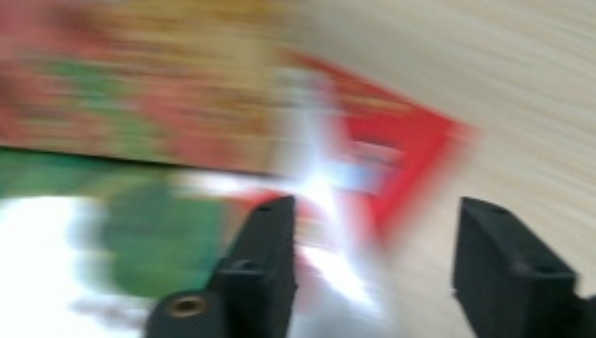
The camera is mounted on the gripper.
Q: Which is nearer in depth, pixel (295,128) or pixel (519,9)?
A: That's pixel (295,128).
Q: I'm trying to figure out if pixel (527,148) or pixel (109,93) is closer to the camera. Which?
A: That's pixel (109,93).
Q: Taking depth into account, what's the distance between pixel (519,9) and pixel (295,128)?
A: That's roughly 18.7cm.
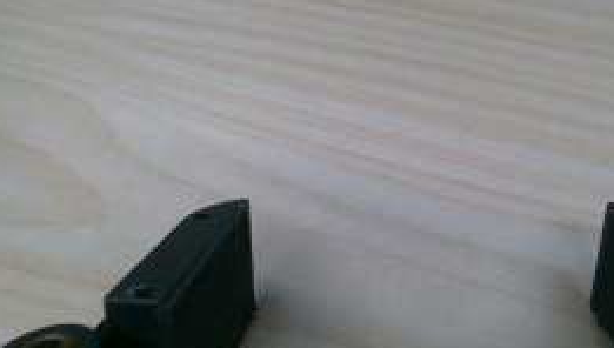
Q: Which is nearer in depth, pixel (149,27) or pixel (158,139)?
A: That's pixel (158,139).
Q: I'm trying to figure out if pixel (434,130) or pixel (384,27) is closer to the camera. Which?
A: That's pixel (434,130).
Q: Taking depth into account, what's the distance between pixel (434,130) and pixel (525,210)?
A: That's roughly 3.0cm.
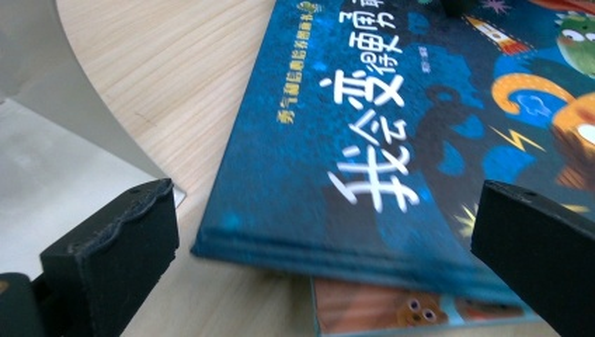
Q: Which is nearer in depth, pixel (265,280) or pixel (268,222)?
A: That's pixel (268,222).
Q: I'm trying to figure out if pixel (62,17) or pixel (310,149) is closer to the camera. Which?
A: That's pixel (310,149).
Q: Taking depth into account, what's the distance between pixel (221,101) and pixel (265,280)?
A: That's roughly 11.6cm.
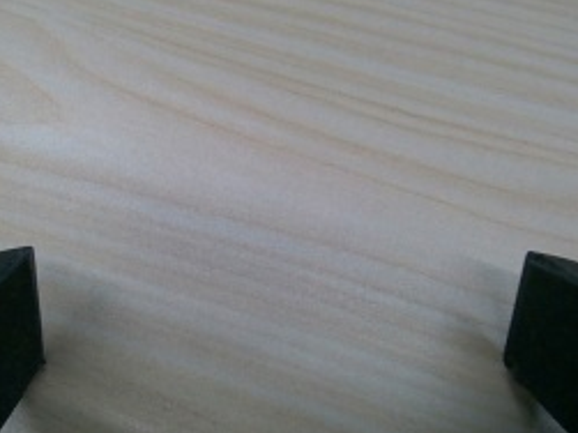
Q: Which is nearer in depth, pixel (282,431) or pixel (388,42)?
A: That's pixel (282,431).
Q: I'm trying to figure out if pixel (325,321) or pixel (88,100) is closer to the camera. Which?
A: That's pixel (325,321).
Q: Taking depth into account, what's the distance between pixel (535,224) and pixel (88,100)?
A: That's roughly 11.0cm.
